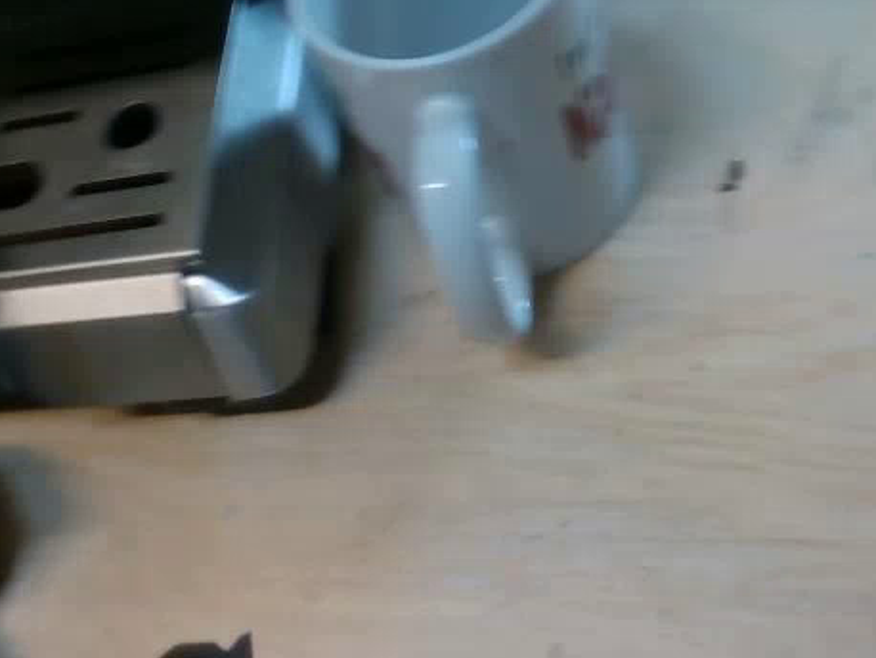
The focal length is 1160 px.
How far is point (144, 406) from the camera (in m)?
0.386
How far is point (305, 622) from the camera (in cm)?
33.6
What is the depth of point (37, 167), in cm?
36.5
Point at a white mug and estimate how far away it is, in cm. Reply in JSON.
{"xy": [463, 60], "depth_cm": 29.5}
